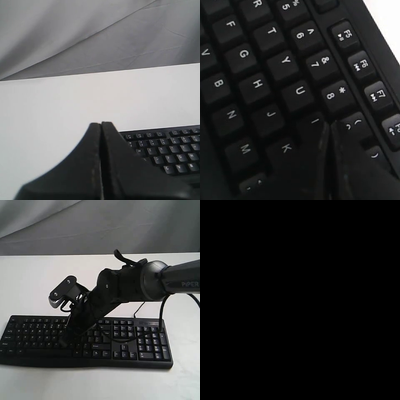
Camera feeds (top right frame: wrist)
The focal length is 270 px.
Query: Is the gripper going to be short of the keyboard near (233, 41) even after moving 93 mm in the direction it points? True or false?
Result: False.
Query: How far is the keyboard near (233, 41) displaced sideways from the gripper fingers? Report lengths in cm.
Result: Roughly 5.3 cm to the left for the keyboard near (233, 41).
